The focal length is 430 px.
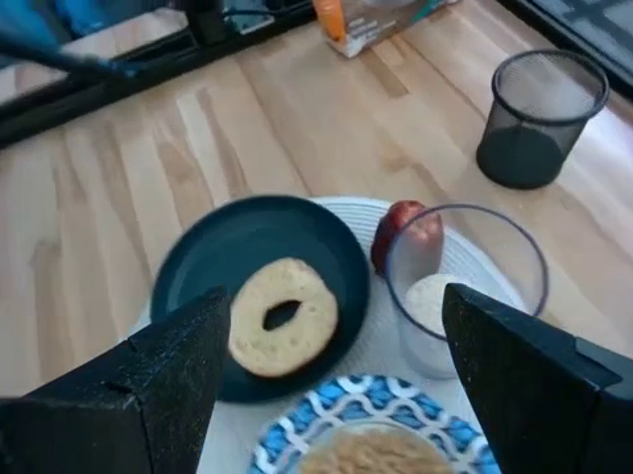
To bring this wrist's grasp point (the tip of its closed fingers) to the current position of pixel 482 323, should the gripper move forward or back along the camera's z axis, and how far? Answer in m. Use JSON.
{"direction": "back", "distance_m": 0.018}

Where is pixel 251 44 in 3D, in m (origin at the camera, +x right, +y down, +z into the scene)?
(-0.092, -0.274, 0.608)

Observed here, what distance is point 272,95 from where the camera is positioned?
0.550 meters

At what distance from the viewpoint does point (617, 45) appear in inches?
19.05

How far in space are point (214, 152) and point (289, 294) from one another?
0.741 ft

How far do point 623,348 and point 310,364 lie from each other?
0.250 meters

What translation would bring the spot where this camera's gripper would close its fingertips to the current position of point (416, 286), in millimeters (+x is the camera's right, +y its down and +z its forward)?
(64, 17, 209)

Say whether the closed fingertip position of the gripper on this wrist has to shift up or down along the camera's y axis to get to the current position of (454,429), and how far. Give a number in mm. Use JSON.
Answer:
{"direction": "down", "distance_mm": 112}

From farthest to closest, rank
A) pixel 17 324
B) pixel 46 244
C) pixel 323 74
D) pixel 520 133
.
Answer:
1. pixel 323 74
2. pixel 46 244
3. pixel 17 324
4. pixel 520 133

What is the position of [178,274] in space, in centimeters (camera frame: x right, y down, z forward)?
(-12.9, 3.5, 40.2)

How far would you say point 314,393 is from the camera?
0.315 meters

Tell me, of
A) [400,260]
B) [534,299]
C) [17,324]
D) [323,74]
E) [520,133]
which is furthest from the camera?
[323,74]

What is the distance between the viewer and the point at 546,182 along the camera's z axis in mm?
419

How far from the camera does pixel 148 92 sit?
1.933 feet

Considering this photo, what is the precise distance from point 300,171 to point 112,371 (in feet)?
1.400

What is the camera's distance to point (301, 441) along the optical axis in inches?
12.54

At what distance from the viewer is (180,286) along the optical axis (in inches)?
15.69

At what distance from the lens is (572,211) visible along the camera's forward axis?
408mm

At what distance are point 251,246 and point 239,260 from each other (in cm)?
1.7

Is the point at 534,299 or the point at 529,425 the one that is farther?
the point at 534,299

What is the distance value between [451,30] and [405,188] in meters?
0.262

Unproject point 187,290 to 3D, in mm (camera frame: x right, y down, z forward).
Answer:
(-120, 50, 400)

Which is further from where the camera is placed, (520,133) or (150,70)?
(150,70)

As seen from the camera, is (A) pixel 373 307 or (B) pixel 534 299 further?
(A) pixel 373 307

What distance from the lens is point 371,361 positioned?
0.361 m

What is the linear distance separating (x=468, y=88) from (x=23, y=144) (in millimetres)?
581

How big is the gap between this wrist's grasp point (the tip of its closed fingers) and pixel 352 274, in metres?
0.278
